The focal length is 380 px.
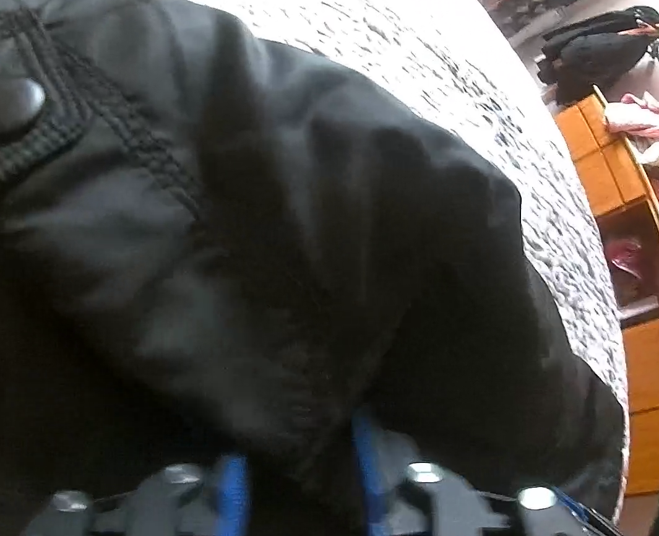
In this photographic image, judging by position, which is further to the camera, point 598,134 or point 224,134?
point 598,134

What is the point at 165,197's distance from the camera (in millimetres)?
75

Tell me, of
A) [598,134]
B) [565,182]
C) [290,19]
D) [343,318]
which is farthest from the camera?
[598,134]

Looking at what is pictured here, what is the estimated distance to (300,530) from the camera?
9.4cm

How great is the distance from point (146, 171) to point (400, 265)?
0.063 meters

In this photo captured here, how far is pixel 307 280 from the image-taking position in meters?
0.086

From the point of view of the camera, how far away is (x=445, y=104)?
9.93 inches

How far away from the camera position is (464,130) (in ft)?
0.834

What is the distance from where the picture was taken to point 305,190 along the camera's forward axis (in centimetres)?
8.6

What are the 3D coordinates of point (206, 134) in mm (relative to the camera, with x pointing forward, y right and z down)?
(82, -28, -32)

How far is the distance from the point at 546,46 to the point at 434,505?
9.711ft

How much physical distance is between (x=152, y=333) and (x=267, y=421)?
0.105ft

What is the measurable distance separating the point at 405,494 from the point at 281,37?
192mm

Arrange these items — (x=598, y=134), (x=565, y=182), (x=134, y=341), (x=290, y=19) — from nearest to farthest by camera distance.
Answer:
(x=134, y=341), (x=290, y=19), (x=565, y=182), (x=598, y=134)

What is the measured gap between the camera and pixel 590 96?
1826mm

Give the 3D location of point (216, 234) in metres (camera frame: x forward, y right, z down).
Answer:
(0.081, -0.025, -0.007)

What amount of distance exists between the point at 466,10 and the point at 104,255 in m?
0.789

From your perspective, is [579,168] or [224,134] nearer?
[224,134]

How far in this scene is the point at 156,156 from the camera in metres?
0.075

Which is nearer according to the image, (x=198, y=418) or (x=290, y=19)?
(x=198, y=418)

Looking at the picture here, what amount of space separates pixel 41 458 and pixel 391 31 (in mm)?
327

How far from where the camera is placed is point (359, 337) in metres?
0.091

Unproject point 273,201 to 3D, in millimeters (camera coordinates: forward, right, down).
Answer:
(83, -12, -15)
